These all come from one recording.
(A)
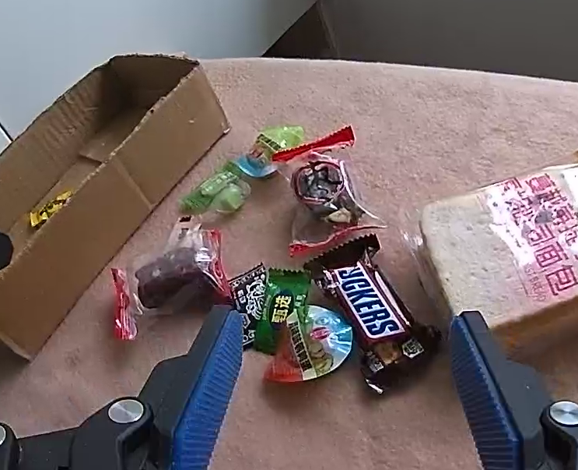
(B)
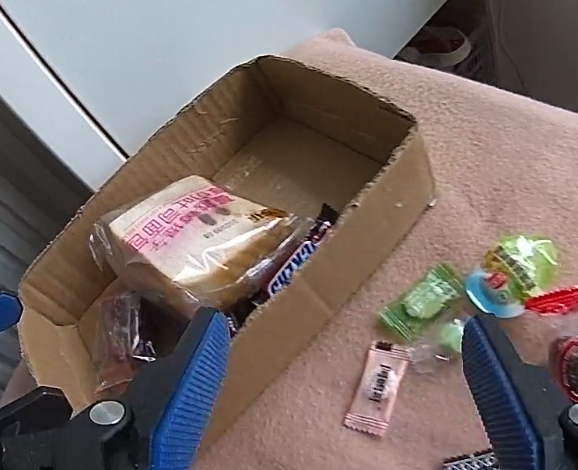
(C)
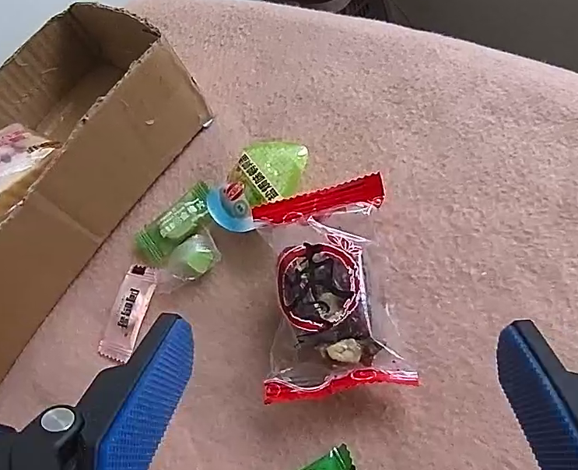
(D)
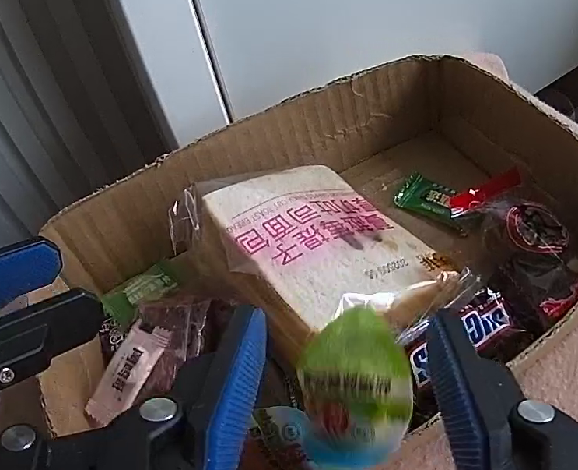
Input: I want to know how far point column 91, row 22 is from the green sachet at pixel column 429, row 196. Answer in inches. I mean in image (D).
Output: about 11.3 inches
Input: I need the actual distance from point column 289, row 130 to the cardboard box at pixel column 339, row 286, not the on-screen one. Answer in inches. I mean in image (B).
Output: about 6.1 inches
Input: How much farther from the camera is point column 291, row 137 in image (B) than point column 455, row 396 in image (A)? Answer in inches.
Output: 6.3 inches
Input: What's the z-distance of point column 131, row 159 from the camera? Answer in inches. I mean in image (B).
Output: about 12.9 inches
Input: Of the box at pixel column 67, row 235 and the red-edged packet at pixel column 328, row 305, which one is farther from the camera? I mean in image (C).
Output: the box
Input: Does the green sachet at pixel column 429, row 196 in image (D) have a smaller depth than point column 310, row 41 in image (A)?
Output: yes
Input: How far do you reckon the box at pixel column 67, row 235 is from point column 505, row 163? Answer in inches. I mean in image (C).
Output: about 8.5 inches
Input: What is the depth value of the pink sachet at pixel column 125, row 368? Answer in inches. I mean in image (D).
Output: about 7.5 inches
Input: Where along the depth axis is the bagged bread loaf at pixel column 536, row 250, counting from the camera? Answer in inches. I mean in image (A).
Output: about 7.3 inches
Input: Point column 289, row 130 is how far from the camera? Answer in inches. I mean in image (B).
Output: about 14.3 inches
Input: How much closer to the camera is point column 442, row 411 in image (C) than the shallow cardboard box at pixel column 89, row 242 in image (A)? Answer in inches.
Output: 6.1 inches
